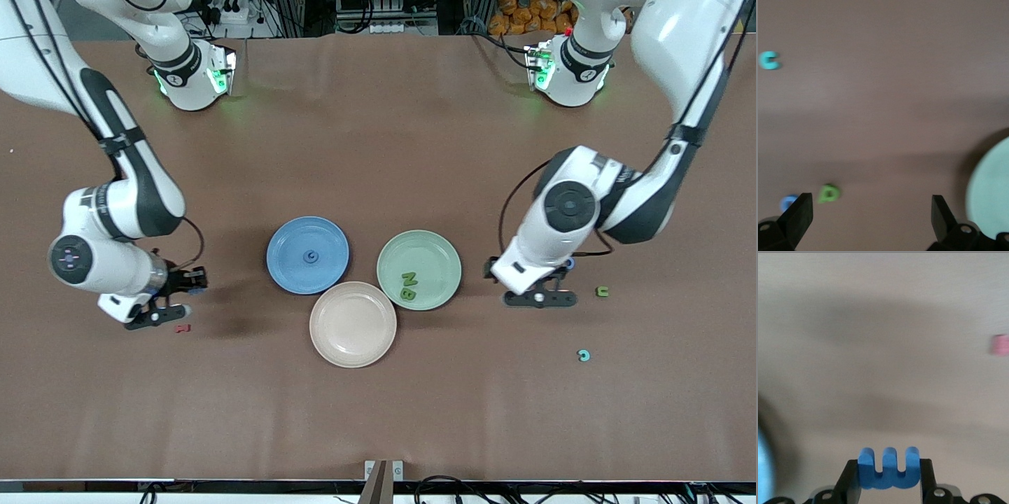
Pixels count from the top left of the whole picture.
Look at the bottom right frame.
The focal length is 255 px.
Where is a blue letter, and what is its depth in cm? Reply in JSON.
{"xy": [888, 468], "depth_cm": 14.7}
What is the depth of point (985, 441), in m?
0.235
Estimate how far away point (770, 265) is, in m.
0.217
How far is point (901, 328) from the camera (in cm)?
21.7
